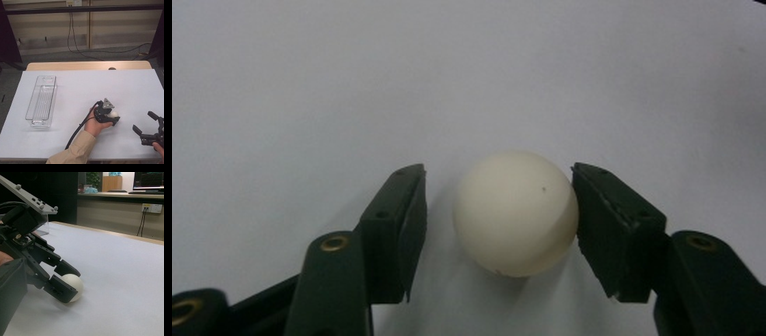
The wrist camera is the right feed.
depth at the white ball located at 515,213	8.5 cm.
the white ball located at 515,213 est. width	3.2 cm.
